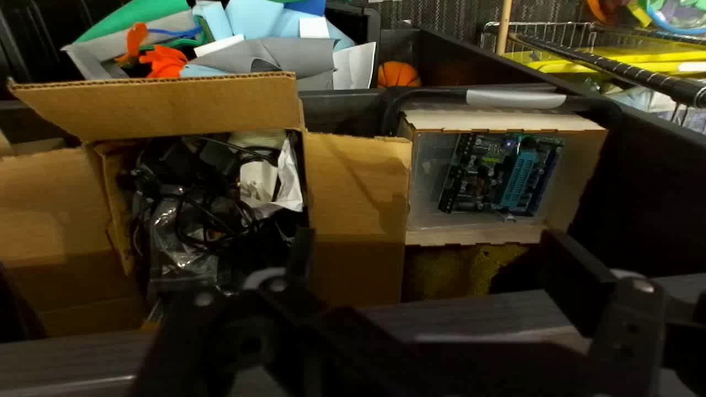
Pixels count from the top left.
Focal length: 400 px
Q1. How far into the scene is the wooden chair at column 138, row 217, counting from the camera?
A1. not in this picture

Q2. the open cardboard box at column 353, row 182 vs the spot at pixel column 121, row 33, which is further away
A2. the spot at pixel column 121, row 33

